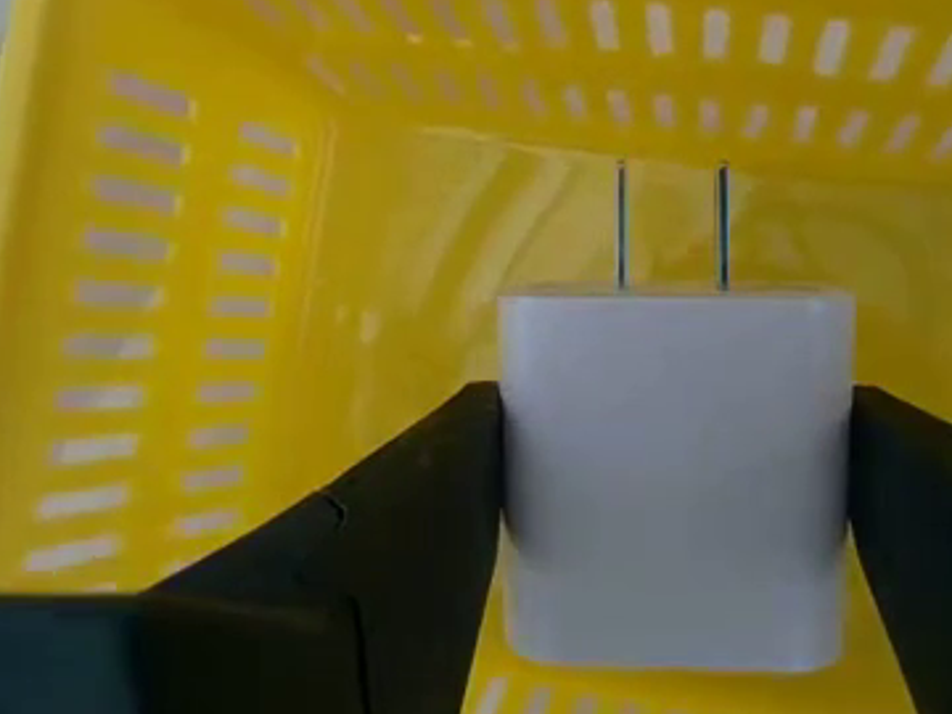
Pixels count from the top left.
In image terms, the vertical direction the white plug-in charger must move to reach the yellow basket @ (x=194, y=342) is up.
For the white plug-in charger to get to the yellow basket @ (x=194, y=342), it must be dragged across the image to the left.
